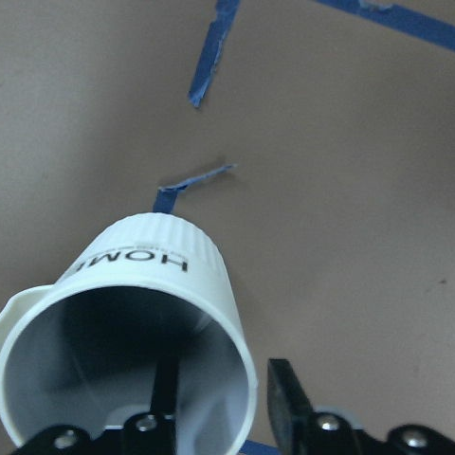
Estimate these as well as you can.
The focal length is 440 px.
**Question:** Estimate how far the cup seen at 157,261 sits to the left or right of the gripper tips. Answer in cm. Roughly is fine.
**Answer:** left by 2

